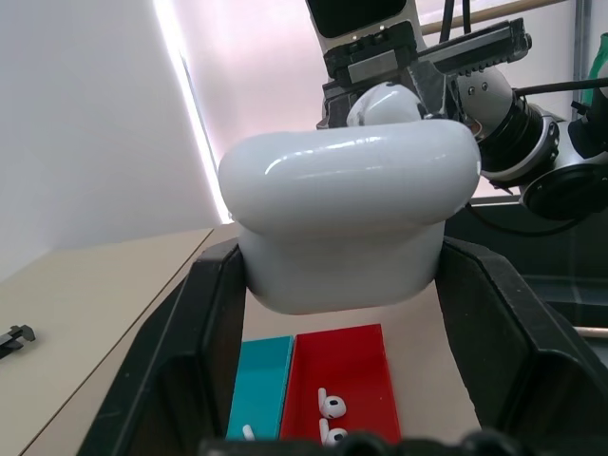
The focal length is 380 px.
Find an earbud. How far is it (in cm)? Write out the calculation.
Position in the image: (332, 408)
Edges: (318, 403), (344, 403)
Apparent size = 344 - 318 = 26 px
Actual size ≈ 1.9 cm
Distance from the camera = focal length × actual size / apparent size = 380 × 1.9 / 26 = 27.8 cm
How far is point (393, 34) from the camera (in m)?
0.149
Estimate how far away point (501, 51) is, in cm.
15.9
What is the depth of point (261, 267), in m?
0.091
